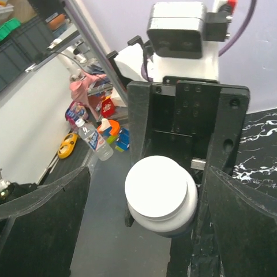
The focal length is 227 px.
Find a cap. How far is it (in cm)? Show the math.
Pixel: (157, 187)
Edge pixels: (125, 187), (187, 187)
Span in pixels = 187 − 125 = 62 px
Physical span ≈ 3.9 cm
Depth = focal length × physical span / span in pixels = 227 × 3.9 / 62 = 14.3 cm
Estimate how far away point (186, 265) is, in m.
0.52
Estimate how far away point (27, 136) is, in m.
2.37
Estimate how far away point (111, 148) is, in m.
0.98
